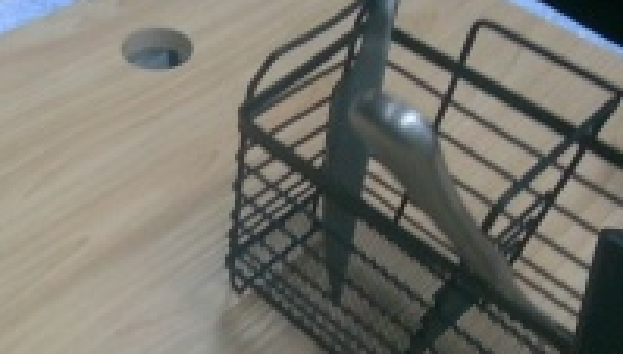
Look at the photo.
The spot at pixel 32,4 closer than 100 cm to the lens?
No.
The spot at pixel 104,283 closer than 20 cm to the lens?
No.
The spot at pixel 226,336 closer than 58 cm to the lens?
Yes.
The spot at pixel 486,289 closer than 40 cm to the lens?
Yes.
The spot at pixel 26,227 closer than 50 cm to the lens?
Yes.
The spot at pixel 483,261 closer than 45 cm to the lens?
Yes.
